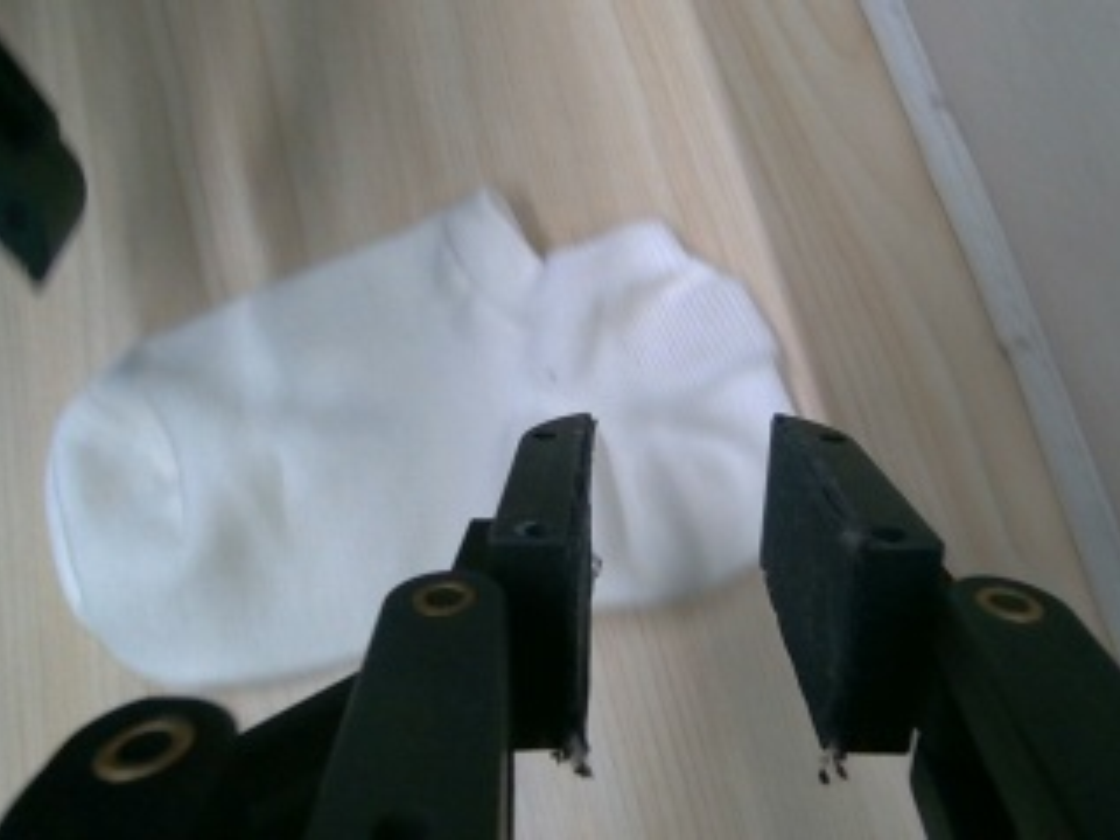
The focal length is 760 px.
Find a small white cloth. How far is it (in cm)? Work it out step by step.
Position in the image: (281, 446)
Edge pixels: (47, 501), (775, 357)
Apparent size = √((775 - 47)² + (501 - 357)²) = 742 px
Physical size ≈ 15.7 cm
Depth = focal length × physical size / apparent size = 760 × 15.7 / 742 = 16.1 cm
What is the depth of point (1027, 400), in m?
0.15
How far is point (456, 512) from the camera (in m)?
0.15
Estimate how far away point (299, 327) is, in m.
0.17
